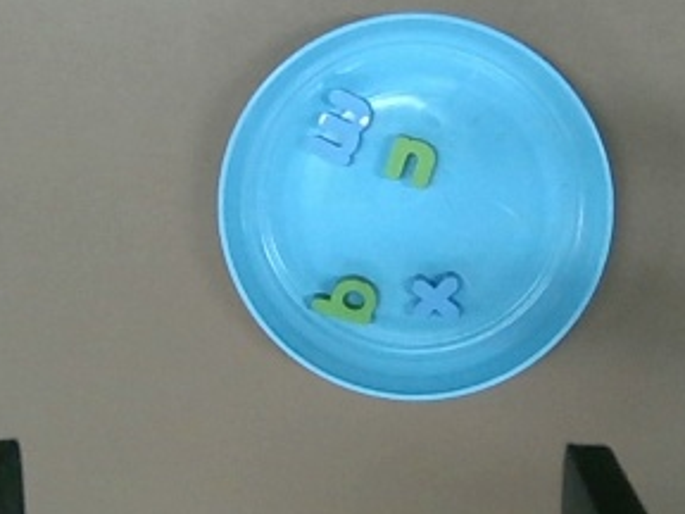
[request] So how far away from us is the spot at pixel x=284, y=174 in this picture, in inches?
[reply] 19.2in
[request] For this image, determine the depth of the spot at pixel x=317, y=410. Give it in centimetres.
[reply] 52.6cm
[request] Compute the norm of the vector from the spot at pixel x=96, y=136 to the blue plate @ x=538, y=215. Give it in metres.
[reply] 0.241m
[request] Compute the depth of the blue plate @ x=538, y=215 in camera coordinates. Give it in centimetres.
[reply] 48.3cm
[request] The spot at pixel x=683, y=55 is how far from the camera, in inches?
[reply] 18.2in
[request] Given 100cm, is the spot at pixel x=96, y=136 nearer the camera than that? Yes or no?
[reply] Yes
